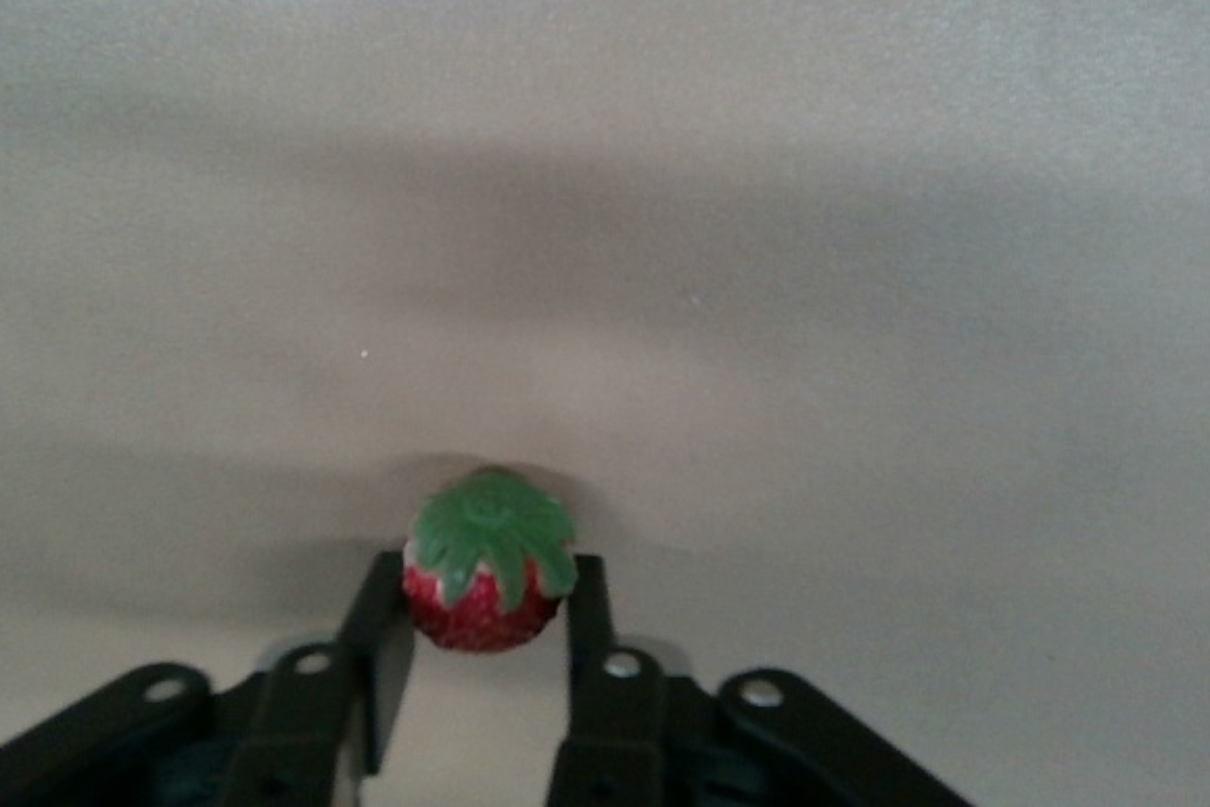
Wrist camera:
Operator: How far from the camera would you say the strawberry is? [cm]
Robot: Roughly 13.7 centimetres from the viewpoint.
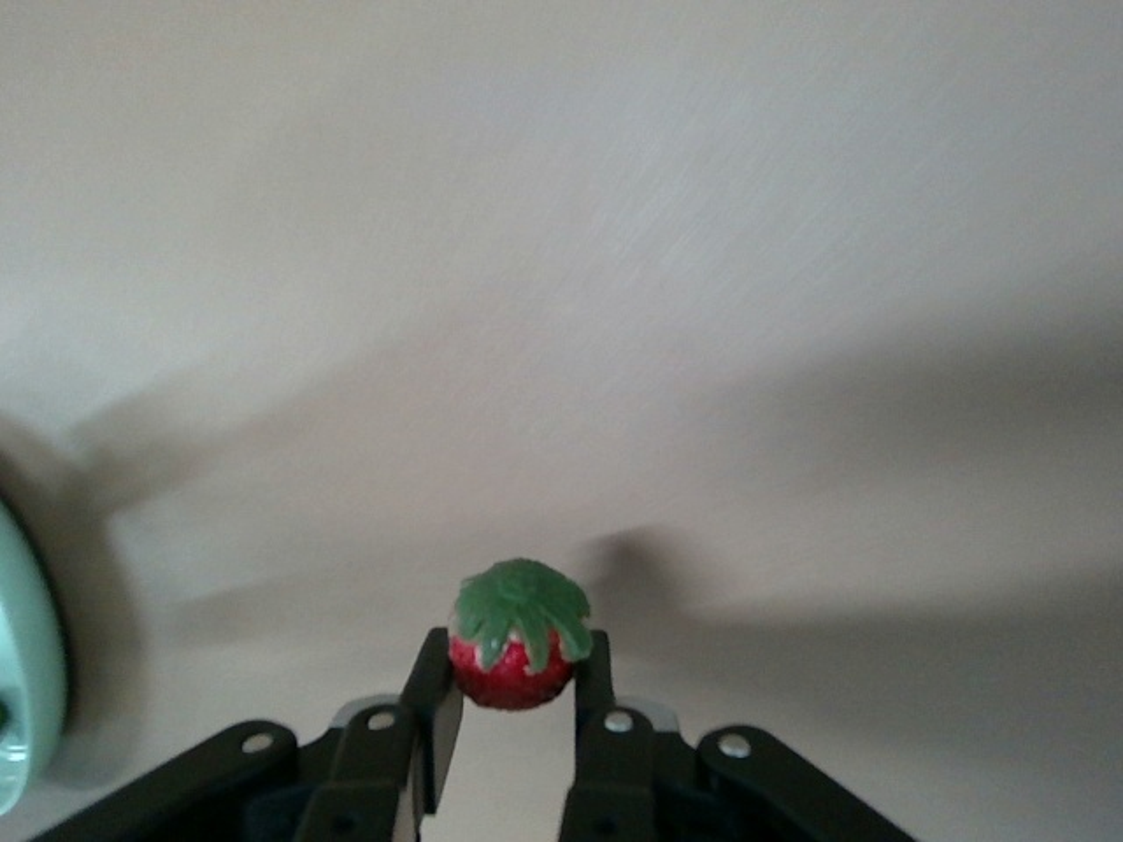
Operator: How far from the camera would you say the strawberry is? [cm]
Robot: Roughly 13.8 centimetres from the viewpoint.
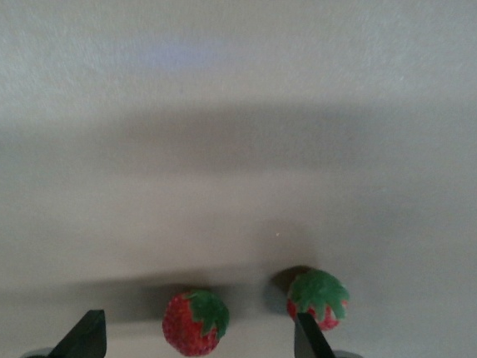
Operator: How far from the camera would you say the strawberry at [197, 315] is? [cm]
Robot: Roughly 15.5 centimetres from the viewpoint.
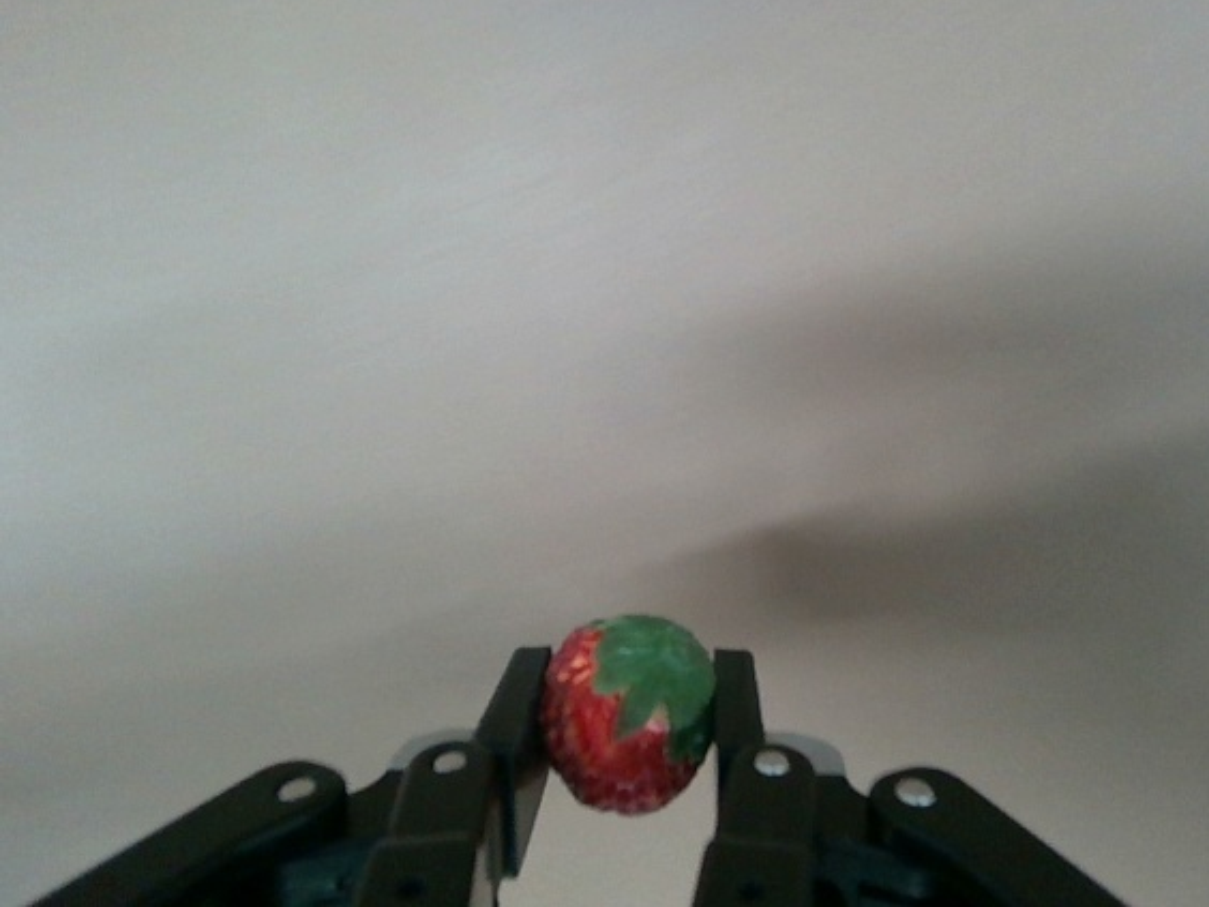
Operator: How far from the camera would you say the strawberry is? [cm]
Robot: Roughly 13.6 centimetres from the viewpoint.
